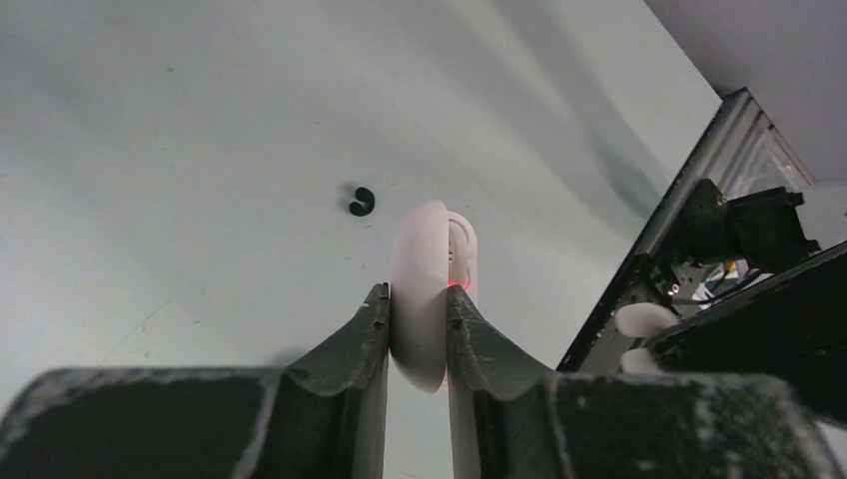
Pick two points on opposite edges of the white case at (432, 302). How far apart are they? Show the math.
Real size: about 6.5 cm
Edges: (428, 392), (438, 200)
Apparent size = sqrt((438 - 428)^2 + (392 - 200)^2) = 192 px
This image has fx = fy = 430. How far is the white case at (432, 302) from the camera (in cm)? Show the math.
Distance = focal length * real size / apparent size = 430 * 6.5 / 192 = 14.6 cm
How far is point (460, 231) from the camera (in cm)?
16.4
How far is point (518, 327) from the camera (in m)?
0.443
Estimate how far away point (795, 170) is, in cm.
68.8
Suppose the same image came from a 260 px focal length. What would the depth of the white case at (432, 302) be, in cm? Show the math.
Distance = focal length * real size / apparent size = 260 * 6.5 / 192 = 8.8 cm
